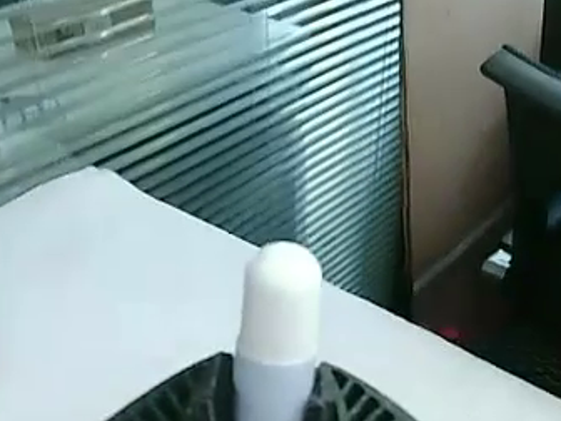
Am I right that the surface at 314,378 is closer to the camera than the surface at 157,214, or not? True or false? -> true
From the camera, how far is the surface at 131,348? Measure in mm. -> The camera is 563 millimeters from the surface at 131,348.
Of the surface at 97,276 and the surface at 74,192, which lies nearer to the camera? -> That's the surface at 97,276.
